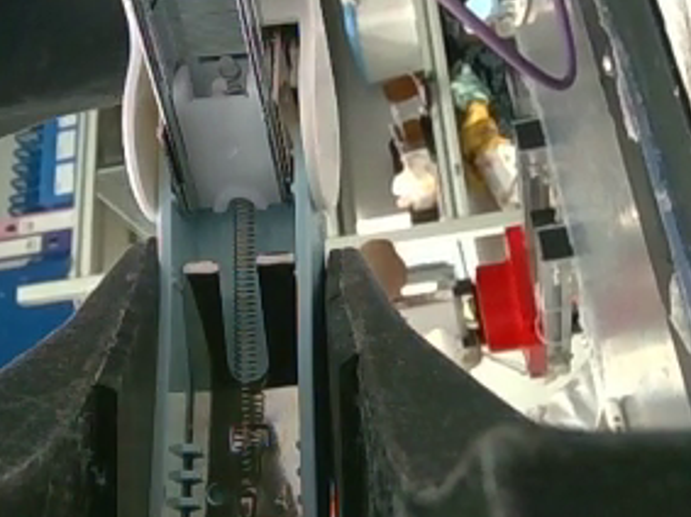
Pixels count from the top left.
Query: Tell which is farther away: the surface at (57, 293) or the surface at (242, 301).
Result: the surface at (57, 293)
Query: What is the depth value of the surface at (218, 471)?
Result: approximately 4.9 in
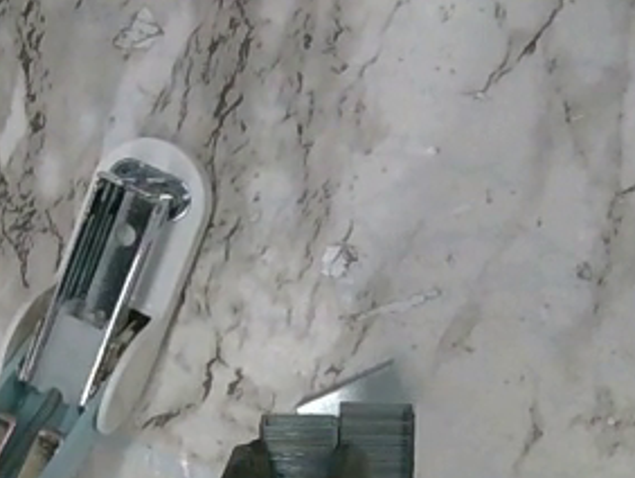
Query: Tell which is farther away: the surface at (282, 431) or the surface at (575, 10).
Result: the surface at (575, 10)
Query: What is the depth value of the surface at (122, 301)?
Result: approximately 7.7 in
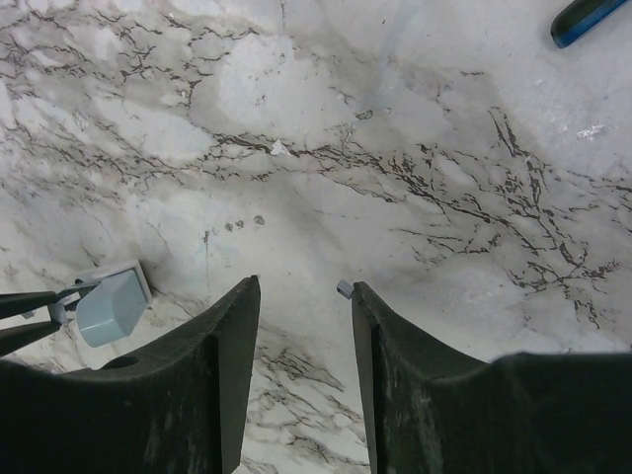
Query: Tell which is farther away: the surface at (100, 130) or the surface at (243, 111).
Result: the surface at (100, 130)
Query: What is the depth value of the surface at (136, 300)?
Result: approximately 7.5 in
